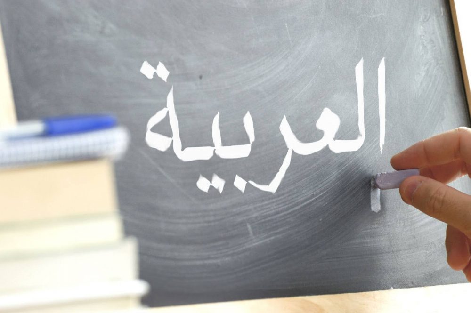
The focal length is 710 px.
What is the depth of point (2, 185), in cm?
28.6
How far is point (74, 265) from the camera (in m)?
0.29
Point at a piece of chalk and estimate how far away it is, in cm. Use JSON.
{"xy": [393, 178], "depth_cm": 45.1}
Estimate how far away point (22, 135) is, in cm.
30.4
